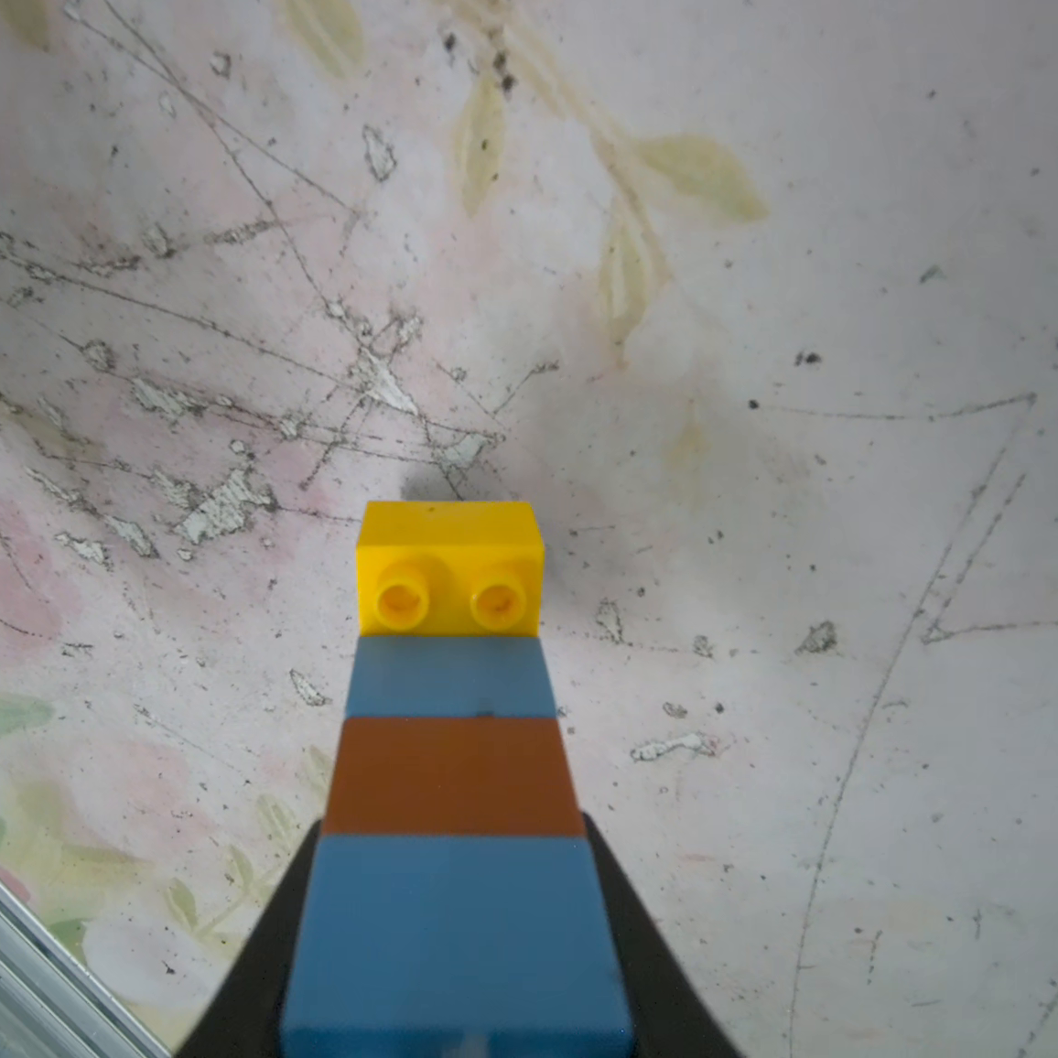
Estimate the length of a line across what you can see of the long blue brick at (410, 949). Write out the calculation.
Physical span: about 3.3 cm
Opposite edges: (296, 949), (613, 949)
Span in the image = 613 - 296 = 317 px
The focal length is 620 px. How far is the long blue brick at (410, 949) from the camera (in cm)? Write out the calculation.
Depth = focal length * physical span / span in the image = 620 * 3.3 / 317 = 6.5 cm
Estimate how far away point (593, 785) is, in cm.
18.6
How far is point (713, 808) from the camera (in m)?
0.18
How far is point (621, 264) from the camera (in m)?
0.14
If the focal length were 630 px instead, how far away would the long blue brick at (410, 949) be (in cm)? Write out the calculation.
Depth = focal length * physical span / span in the image = 630 * 3.3 / 317 = 6.6 cm
